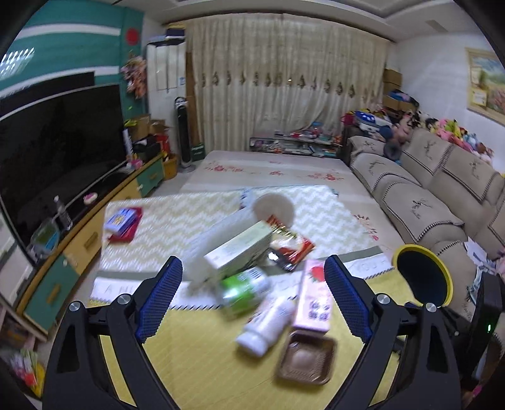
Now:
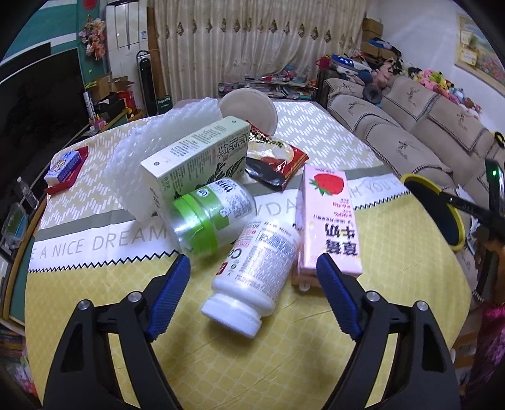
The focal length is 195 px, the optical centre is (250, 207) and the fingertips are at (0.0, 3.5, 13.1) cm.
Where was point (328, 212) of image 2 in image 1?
[314, 293]
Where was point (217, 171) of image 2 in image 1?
[250, 260]
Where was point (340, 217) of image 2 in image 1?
[322, 297]
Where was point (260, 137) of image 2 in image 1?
[281, 229]
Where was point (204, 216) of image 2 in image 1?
[241, 292]
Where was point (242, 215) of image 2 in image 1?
[264, 291]
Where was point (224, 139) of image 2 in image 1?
[256, 243]
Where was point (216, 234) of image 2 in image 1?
[248, 301]
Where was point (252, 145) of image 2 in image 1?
[274, 236]
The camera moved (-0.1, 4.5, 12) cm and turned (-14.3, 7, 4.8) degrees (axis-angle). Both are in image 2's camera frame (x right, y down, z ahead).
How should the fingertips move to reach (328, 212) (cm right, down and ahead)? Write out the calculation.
Same point in image 1: (314, 293)
Lens distortion: too large to triangulate
Estimated depth ≈ 15.6 cm
Right of the camera ≈ 6.6 cm
Down from the camera ≈ 0.4 cm
Offset = (right, down, depth) - fingertips = (6.6, 0.4, 15.6) - (0.0, 3.5, 13.1) = (6.6, -3.1, 2.5) cm
Would the fingertips close on that exact spot? no
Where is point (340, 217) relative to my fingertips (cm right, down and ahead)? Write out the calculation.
Same point in image 1: (322, 297)
Lens distortion: too large to triangulate
Estimated depth ≈ 15.3 cm
Right of the camera ≈ 7.6 cm
Down from the camera ≈ 0.8 cm
Offset = (right, down, depth) - fingertips = (7.6, 0.8, 15.3) - (0.0, 3.5, 13.1) = (7.6, -2.7, 2.2) cm
Would the fingertips close on that exact spot? no
